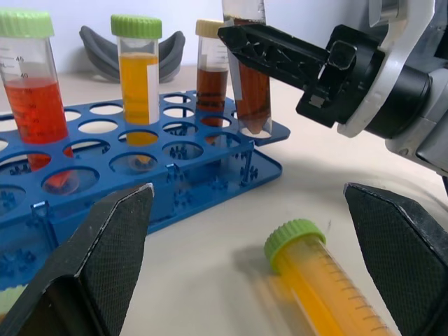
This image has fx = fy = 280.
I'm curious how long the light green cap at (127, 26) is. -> About 34 mm.
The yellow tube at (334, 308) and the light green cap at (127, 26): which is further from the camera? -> The light green cap.
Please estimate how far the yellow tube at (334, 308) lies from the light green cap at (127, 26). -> About 208 mm.
